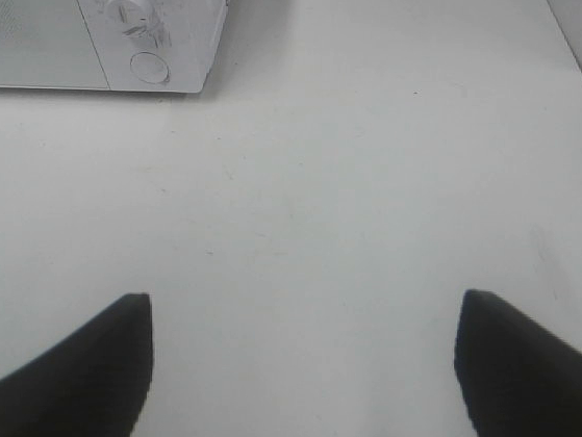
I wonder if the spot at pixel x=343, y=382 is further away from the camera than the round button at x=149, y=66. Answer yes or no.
No
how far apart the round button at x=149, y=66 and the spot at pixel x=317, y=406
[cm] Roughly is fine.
34 cm
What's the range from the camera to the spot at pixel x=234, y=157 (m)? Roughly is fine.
0.49 m
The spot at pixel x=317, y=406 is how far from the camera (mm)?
343 mm
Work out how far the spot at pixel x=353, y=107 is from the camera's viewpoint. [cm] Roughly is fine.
53 cm
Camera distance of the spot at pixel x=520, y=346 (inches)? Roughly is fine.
4 in
